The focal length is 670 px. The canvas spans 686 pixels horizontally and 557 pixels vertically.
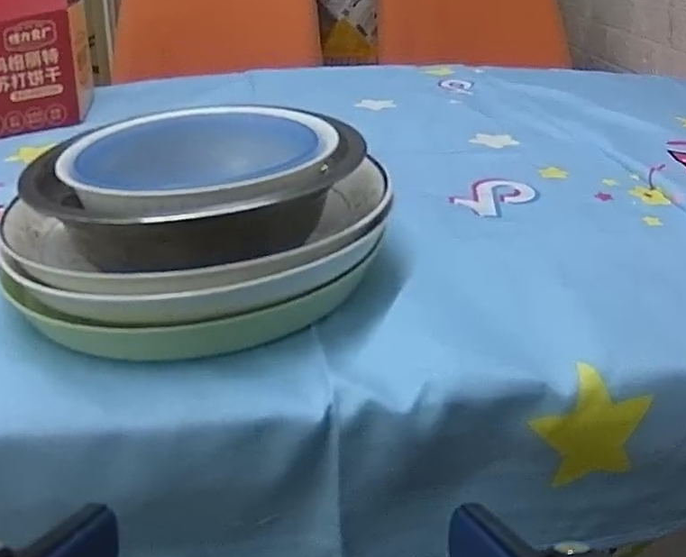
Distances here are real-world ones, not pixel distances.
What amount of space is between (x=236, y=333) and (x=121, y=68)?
0.99m

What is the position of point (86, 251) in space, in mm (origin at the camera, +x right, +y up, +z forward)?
(-93, 11, 234)

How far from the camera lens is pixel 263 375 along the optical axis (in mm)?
235

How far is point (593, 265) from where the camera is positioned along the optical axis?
0.31 meters

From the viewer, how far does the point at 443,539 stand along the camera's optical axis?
249 millimetres

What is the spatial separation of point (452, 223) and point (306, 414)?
0.17m

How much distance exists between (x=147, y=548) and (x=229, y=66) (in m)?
0.98

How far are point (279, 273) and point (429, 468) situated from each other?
8.7cm

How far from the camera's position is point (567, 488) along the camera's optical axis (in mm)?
242

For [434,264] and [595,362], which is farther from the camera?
[434,264]

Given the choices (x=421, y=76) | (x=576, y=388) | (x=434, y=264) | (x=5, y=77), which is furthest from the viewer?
(x=421, y=76)

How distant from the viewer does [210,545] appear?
23.3cm

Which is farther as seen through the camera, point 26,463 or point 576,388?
point 576,388

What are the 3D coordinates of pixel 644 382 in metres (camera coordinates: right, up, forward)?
(0.115, -0.037, 0.235)

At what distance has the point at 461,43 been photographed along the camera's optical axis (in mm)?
1154

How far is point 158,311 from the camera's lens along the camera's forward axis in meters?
0.22

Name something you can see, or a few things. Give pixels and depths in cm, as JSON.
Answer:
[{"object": "nested dark metal bowl", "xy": [188, 212], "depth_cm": 21.9}, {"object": "blue-lined white bowl", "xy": [196, 153], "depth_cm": 30.1}]

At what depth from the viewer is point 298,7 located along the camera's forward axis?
3.512 feet
